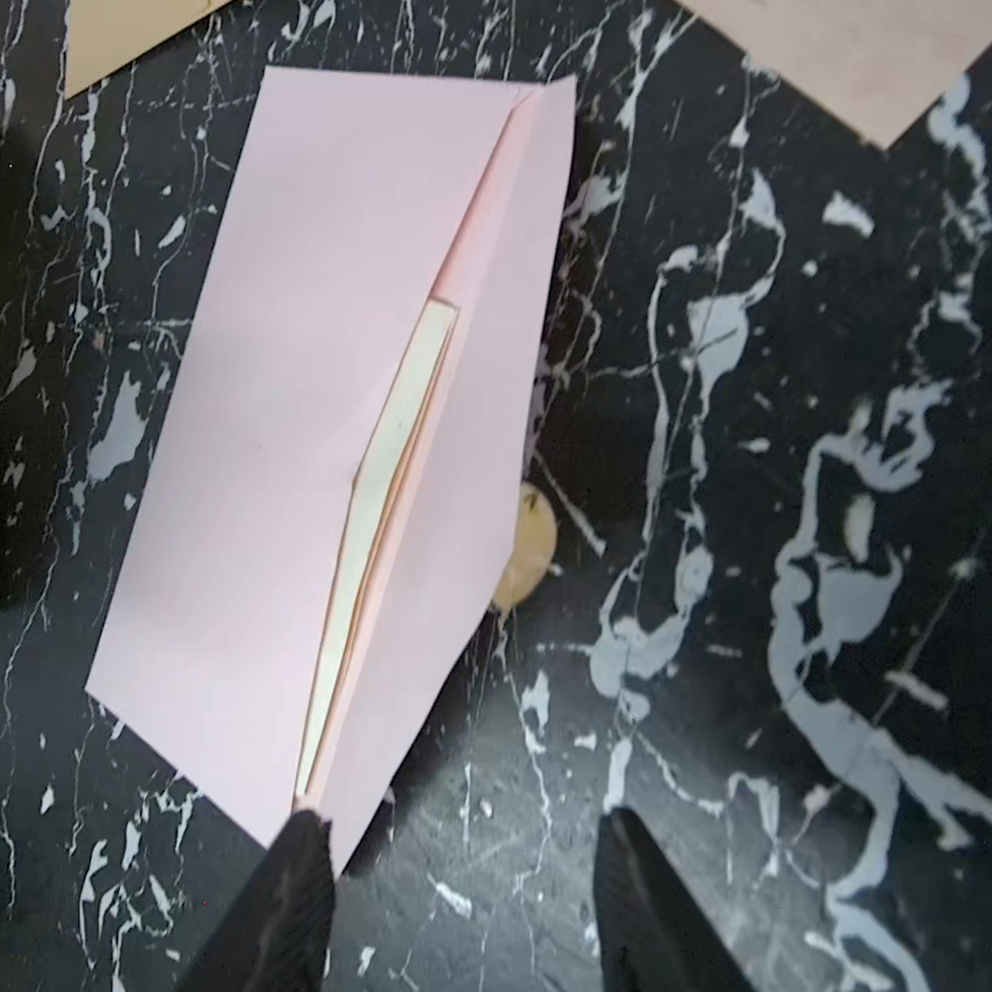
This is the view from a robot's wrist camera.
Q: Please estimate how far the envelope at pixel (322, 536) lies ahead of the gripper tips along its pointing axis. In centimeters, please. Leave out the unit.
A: 11.3
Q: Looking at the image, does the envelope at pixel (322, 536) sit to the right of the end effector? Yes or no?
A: no
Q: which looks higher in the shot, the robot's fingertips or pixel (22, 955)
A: the robot's fingertips
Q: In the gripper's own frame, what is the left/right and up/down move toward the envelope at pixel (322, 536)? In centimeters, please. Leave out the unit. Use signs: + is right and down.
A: (-4.5, 2.7)
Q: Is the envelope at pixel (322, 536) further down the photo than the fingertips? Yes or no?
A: no
